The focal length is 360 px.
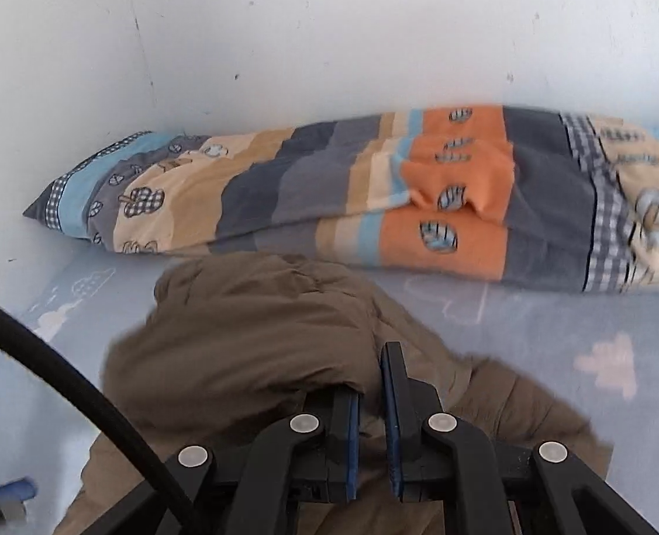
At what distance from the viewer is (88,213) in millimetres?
658

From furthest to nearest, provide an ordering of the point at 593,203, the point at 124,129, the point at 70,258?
1. the point at 124,129
2. the point at 70,258
3. the point at 593,203

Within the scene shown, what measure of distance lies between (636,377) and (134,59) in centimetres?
144.5

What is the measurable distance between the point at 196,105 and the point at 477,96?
2.715 ft

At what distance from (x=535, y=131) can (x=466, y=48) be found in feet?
0.91

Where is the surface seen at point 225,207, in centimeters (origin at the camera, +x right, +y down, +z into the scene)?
(-17.8, -10.1, 58.8)

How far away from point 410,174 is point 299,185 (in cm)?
17.2

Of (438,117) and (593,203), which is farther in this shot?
(438,117)

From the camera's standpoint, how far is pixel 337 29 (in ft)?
2.41

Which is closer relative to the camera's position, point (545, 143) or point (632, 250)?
point (632, 250)

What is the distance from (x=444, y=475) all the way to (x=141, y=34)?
1320mm

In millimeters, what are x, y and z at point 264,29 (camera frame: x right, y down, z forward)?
(-188, -620, 785)

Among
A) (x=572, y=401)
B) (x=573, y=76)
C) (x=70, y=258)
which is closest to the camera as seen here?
(x=572, y=401)

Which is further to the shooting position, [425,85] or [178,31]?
[178,31]

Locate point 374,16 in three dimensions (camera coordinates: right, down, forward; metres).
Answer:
(0.090, -0.584, 0.683)

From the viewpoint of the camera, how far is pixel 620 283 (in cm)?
37.0

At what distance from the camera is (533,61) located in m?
0.61

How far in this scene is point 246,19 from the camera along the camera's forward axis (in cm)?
77.7

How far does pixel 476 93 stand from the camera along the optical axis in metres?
0.72

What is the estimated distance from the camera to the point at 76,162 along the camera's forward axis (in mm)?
816

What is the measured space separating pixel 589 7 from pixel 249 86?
904 mm

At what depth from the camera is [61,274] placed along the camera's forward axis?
2.472 ft

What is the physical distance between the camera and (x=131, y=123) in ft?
3.22
